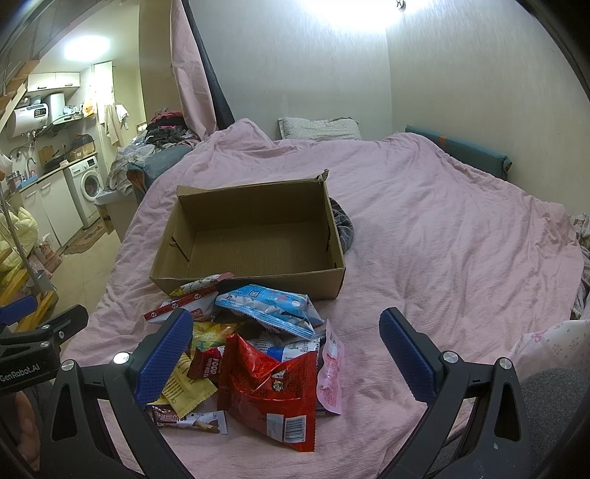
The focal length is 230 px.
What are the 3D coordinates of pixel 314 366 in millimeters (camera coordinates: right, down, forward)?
(26, 110, 184)

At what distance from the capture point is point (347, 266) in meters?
0.411

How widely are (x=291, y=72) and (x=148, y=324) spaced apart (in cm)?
185.7

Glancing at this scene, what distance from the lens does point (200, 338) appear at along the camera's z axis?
0.233 metres

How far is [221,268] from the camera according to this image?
413 millimetres

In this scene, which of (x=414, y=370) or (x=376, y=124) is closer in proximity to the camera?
(x=414, y=370)

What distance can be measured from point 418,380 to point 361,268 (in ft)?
1.144

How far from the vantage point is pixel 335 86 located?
146.4cm

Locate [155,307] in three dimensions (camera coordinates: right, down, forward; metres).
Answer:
(-0.227, 0.109, 0.339)

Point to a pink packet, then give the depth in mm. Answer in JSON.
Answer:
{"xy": [332, 372], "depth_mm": 221}

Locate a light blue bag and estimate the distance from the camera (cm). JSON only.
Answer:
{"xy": [269, 309], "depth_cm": 24.7}

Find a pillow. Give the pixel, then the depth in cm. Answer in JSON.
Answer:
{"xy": [319, 129], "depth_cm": 153.1}

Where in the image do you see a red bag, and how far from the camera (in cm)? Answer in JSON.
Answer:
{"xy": [273, 391], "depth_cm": 16.8}

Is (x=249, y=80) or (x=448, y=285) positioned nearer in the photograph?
(x=448, y=285)

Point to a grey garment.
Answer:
[343, 228]

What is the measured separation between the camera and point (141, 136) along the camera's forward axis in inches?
37.79

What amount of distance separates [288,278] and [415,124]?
1.695m

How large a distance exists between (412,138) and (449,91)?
1.532 ft

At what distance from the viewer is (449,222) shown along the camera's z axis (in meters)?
0.484

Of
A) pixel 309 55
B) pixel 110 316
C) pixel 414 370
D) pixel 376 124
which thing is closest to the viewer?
pixel 414 370

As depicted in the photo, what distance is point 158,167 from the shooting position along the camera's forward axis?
0.633 meters

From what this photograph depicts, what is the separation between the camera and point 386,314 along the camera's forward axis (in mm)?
99
